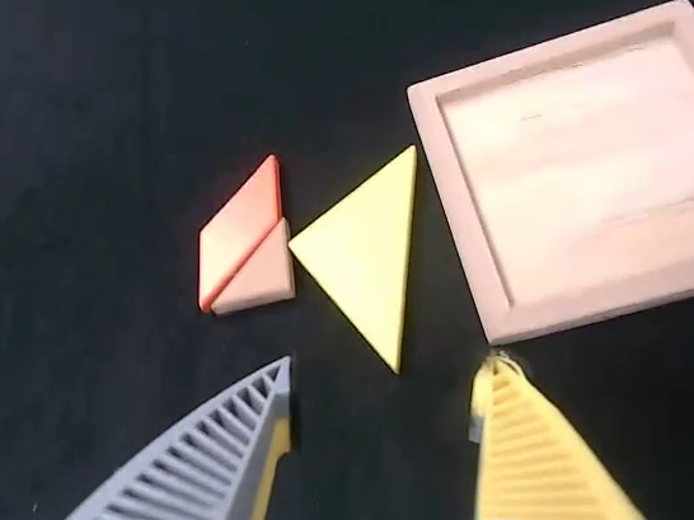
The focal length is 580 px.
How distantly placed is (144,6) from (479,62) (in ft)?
0.629

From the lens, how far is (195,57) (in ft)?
0.978

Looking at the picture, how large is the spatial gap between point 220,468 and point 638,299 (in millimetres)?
160

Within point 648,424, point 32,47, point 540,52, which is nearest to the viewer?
point 648,424

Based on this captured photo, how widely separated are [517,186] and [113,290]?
0.576ft

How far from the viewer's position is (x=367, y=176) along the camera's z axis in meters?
0.246

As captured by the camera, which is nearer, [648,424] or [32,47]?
[648,424]

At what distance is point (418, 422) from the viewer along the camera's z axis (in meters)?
0.201

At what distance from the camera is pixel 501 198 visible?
0.227 meters

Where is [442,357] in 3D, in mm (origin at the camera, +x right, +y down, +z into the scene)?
(34, 35, 209)

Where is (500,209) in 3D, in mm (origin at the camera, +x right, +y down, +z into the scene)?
(59, -20, 225)

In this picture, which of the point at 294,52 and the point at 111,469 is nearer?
the point at 111,469

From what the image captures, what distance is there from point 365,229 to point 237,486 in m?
0.150

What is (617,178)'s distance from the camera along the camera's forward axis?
0.219 metres

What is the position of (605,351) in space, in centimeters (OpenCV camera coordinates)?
(8.7, 3.1, 19.8)

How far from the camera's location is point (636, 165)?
21.9 cm

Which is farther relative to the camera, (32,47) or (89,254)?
(32,47)

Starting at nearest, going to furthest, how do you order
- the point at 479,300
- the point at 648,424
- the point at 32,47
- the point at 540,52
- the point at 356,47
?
1. the point at 648,424
2. the point at 479,300
3. the point at 540,52
4. the point at 356,47
5. the point at 32,47

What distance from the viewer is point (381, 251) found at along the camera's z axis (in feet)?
0.731

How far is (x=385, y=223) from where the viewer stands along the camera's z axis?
22.7cm

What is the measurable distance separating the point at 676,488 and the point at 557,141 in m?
0.128

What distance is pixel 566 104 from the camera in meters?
0.237

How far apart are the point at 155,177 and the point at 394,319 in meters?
0.138
